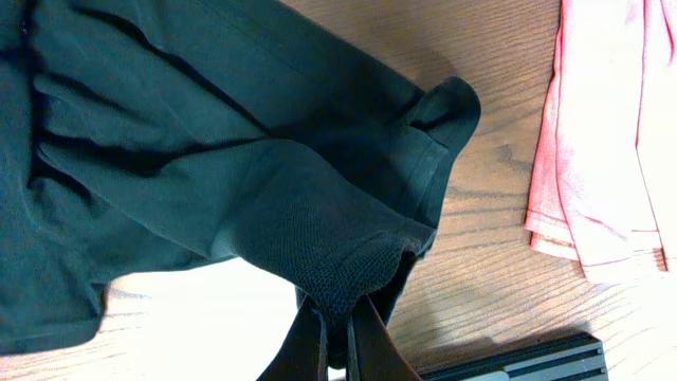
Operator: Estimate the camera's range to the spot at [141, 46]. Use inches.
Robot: 12.1 in
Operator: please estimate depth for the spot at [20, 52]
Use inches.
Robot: 11.5 in
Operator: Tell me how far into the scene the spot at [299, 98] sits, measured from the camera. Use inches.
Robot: 12.6 in
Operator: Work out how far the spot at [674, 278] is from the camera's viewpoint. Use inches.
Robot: 14.0 in
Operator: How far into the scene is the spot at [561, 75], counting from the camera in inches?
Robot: 13.0 in
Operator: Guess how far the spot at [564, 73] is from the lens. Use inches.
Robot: 12.9 in
